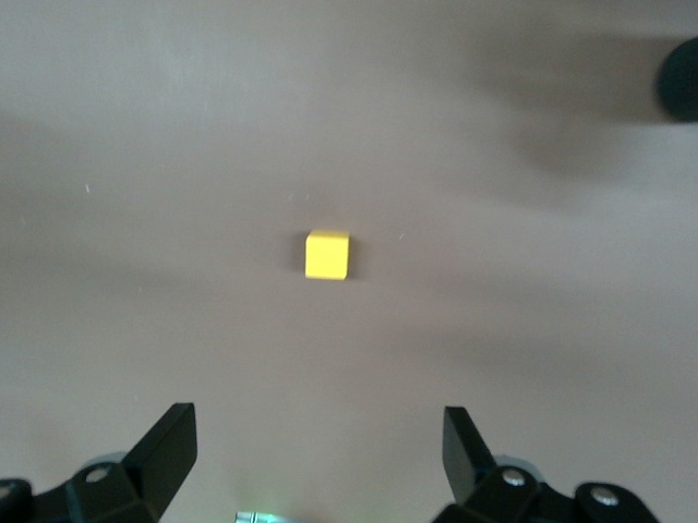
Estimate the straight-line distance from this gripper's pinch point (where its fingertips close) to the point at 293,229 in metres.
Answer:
0.399

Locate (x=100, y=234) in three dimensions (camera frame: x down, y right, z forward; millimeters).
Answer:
(-38, -331, 553)

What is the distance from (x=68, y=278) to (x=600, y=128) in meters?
0.712

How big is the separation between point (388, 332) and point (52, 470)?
0.565 m

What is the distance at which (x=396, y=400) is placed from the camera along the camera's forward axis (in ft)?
1.966

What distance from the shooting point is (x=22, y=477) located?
0.652m

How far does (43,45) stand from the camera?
1.638 feet

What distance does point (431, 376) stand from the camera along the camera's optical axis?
1.931 feet

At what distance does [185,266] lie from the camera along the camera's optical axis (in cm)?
56.0

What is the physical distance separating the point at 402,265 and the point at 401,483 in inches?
13.37

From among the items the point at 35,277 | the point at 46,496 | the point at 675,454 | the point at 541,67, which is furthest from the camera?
the point at 675,454

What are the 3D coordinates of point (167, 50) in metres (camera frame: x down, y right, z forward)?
(-0.253, -0.219, 0.497)

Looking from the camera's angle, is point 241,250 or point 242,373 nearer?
point 241,250

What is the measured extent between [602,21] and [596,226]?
0.237 meters

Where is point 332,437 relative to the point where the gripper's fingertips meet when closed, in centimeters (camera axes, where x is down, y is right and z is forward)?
(19.6, -1.8, 45.4)

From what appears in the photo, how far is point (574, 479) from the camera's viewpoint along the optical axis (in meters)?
0.622

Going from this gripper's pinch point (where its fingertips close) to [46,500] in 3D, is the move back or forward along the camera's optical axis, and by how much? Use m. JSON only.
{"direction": "back", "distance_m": 0.060}

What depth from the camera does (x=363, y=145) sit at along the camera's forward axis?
1.694 feet

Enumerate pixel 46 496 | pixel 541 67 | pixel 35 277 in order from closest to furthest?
pixel 46 496 < pixel 541 67 < pixel 35 277

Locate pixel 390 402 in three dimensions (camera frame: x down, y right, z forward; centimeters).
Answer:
(19.9, 5.6, 60.0)

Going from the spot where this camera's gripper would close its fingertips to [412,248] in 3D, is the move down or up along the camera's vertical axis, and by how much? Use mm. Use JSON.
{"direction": "up", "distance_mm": 78}

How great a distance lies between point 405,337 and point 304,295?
0.483 feet

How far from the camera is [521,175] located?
0.520m

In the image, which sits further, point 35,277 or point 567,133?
point 35,277

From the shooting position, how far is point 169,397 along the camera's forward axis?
1.999 ft

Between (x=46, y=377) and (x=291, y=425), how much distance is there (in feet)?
1.192

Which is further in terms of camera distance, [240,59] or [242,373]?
[242,373]
